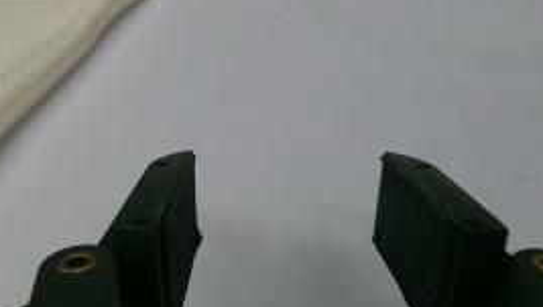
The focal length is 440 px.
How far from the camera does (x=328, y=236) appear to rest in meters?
0.149

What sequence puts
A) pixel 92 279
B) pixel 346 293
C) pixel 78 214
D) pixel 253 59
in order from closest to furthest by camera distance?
pixel 92 279 → pixel 346 293 → pixel 78 214 → pixel 253 59

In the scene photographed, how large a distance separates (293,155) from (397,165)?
0.083 meters

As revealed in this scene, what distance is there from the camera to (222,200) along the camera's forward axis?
16.2 centimetres

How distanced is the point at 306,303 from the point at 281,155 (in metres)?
0.062

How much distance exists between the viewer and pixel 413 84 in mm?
198

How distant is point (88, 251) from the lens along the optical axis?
0.070 m

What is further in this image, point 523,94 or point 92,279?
point 523,94

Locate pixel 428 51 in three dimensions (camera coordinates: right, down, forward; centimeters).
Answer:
(7.3, -4.8, 21.3)

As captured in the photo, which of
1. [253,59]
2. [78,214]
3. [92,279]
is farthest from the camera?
[253,59]

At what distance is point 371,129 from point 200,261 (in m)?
0.087

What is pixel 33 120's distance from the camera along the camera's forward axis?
7.85 inches

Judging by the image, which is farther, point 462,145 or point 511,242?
point 462,145

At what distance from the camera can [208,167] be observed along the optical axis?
173 mm

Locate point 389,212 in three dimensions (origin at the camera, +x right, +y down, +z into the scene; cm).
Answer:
(2.5, 1.3, 9.5)

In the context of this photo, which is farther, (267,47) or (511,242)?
(267,47)

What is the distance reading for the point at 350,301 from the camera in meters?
0.133

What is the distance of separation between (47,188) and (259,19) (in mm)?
139

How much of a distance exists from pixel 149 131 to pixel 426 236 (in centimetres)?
13.8

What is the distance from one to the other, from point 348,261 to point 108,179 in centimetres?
9.7

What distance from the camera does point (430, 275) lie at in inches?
3.06

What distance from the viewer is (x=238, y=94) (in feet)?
0.661

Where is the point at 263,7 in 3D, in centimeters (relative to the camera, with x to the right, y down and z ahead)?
(-0.5, -8.2, 25.1)
